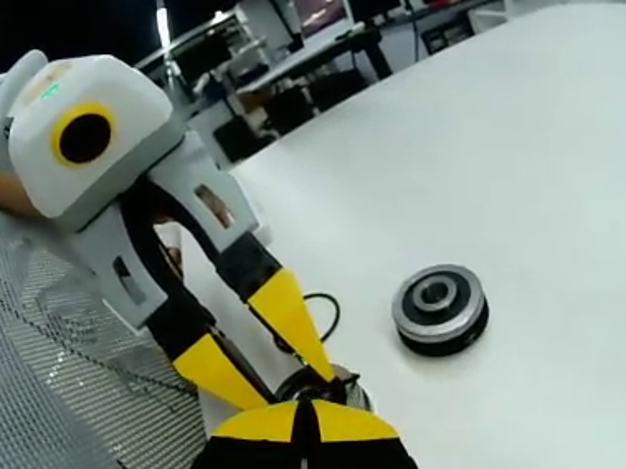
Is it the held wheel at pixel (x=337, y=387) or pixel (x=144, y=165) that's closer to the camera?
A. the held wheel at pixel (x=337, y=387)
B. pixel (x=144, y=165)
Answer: A
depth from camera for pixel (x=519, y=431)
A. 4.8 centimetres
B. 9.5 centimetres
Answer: B
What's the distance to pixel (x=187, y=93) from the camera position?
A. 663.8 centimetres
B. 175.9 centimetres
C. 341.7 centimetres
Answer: C
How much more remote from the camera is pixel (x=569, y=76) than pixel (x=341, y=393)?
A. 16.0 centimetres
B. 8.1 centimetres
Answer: A
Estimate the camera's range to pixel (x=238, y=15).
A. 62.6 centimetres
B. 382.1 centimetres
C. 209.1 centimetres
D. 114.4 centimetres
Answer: B
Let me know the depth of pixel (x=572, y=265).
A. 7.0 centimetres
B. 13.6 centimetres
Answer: B
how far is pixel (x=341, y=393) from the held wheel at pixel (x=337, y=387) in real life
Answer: 0.3 centimetres.
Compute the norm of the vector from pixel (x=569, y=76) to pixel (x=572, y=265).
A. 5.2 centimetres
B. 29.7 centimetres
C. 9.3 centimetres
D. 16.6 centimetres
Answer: B
